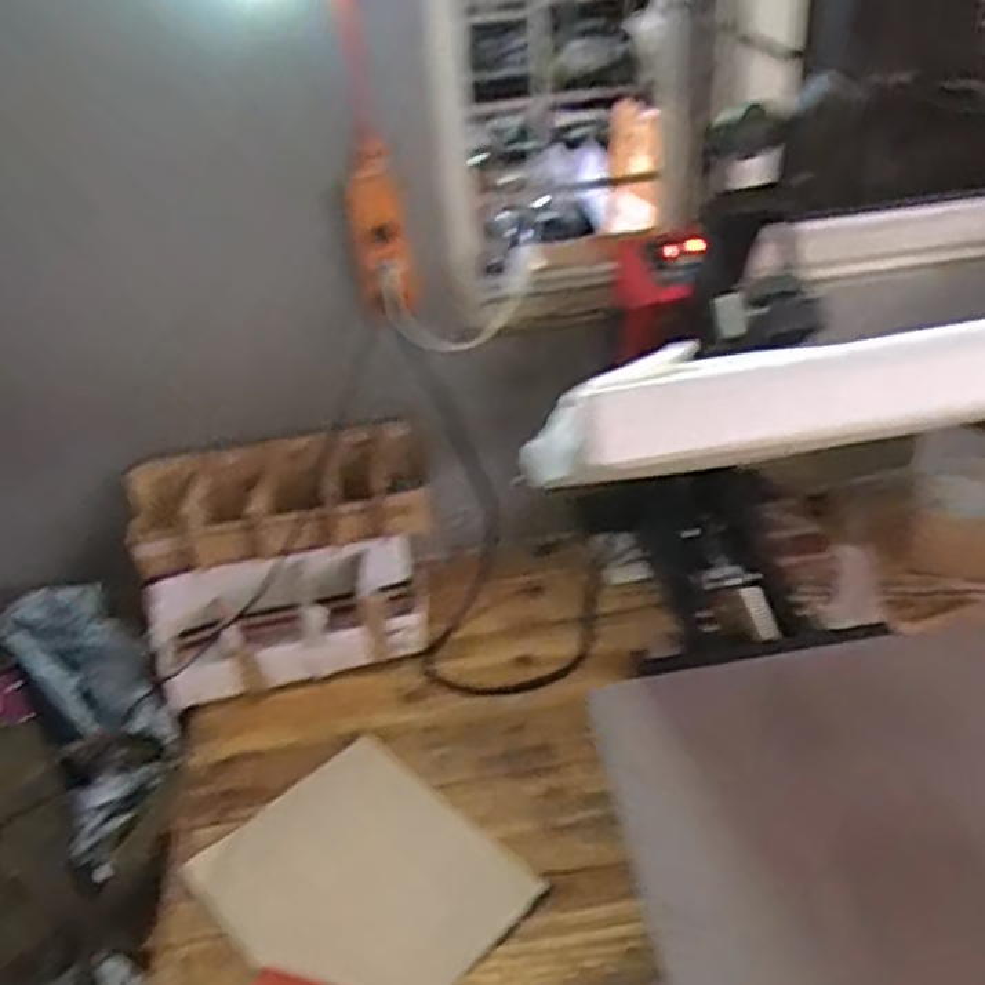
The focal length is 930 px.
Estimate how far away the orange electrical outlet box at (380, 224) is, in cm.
103.2
